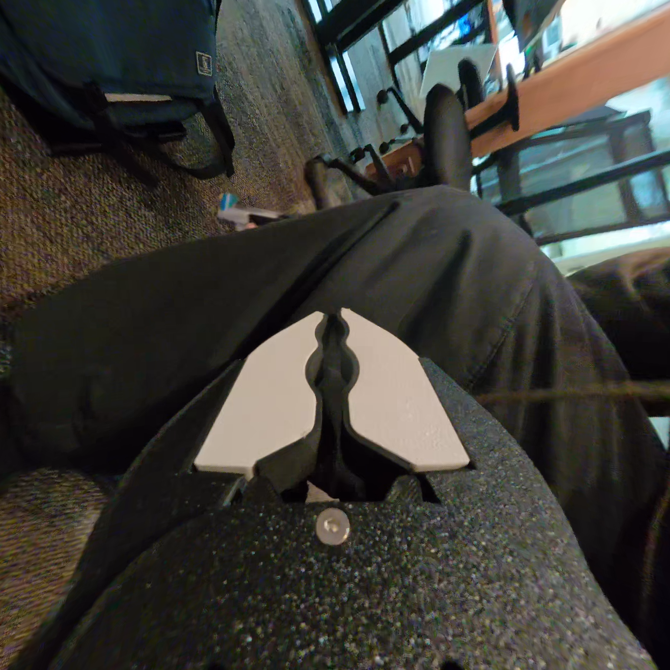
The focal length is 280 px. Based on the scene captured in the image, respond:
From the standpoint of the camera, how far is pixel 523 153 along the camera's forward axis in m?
1.128

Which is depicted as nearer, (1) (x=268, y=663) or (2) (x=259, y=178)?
(1) (x=268, y=663)

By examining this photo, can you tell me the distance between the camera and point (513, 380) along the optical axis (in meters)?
0.166

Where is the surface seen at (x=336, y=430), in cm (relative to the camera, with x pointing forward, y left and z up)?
(15.7, -0.1, -5.3)

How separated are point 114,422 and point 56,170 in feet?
1.659

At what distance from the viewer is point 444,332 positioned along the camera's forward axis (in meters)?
0.167

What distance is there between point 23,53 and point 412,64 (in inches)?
134.35

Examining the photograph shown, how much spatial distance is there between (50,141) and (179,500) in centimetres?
62.9

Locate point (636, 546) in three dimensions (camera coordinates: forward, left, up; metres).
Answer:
(0.146, -0.157, -0.110)

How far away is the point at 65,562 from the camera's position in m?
0.395

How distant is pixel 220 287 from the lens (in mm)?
174

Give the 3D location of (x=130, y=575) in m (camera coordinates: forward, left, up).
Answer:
(0.044, 0.032, -0.038)

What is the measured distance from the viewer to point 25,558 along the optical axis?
367mm

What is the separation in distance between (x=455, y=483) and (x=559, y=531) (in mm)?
19

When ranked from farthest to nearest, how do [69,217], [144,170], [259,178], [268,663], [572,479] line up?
[259,178] → [144,170] → [69,217] → [572,479] → [268,663]

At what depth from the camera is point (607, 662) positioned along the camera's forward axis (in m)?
0.038

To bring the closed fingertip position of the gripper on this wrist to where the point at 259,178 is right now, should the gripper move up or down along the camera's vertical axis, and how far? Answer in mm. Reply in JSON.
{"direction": "up", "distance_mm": 439}

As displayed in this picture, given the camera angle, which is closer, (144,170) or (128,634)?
(128,634)

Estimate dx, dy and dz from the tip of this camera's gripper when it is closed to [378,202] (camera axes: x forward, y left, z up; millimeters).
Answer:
(40, -29, 77)

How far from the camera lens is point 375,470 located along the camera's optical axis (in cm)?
7.0

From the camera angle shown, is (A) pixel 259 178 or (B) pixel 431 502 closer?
(B) pixel 431 502

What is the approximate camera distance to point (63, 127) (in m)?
0.428

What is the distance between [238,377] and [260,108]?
1.047 meters

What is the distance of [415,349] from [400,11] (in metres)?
3.638

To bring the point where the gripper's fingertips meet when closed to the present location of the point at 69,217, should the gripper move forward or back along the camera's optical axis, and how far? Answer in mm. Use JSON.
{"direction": "forward", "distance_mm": 304}

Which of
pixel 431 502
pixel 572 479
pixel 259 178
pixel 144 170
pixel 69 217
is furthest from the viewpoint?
pixel 259 178

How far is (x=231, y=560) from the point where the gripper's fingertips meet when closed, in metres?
0.110
